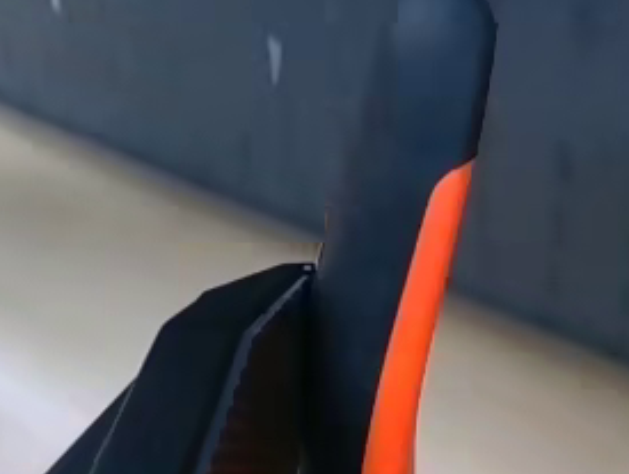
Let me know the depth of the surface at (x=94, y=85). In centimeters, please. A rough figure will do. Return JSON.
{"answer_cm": 34}
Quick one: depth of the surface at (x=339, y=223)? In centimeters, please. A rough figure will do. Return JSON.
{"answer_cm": 9}
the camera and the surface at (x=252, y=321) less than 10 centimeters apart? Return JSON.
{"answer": true}
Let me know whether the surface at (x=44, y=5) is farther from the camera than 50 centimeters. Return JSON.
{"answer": false}
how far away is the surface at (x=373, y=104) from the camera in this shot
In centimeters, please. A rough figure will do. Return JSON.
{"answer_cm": 9}
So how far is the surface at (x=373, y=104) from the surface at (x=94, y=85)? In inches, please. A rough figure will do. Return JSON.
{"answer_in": 10}
